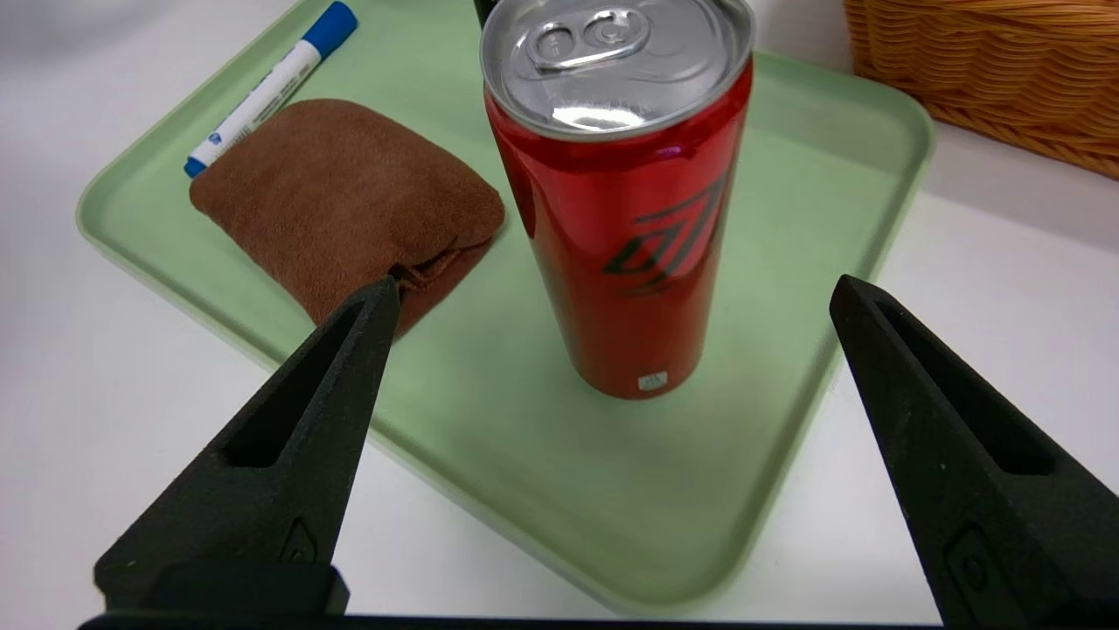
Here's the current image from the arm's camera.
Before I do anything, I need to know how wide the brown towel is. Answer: 0.113 m
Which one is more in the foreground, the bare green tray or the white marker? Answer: the bare green tray
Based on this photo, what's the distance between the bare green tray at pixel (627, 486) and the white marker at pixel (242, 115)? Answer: 0.291 m
